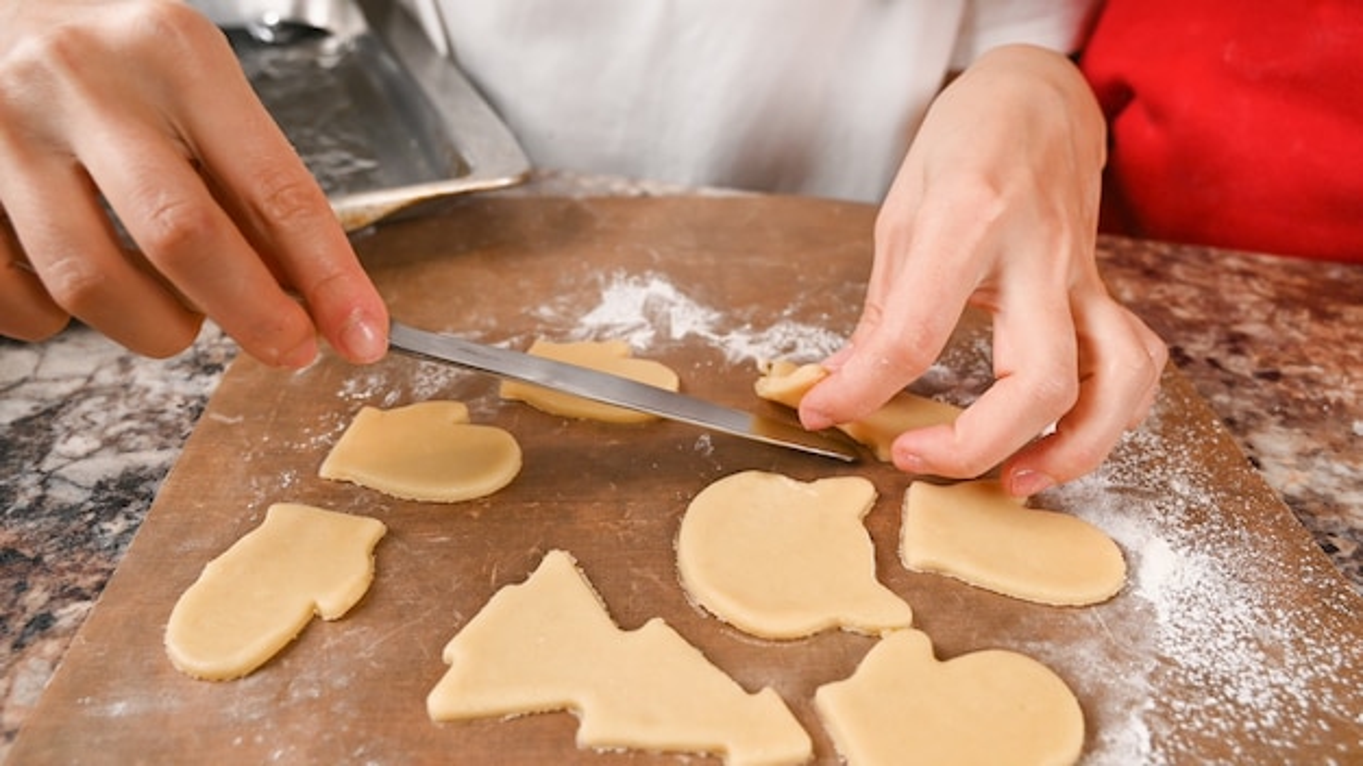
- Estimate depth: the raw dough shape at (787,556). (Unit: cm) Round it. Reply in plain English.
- In camera coordinates, the raw dough shape at (787,556) has a depth of 41 cm.
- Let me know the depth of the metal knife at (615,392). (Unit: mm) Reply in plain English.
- The metal knife at (615,392) sits 434 mm from the camera.
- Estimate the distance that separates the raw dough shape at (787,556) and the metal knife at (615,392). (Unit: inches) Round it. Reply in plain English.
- From the raw dough shape at (787,556) to the metal knife at (615,392) it is 3 in.
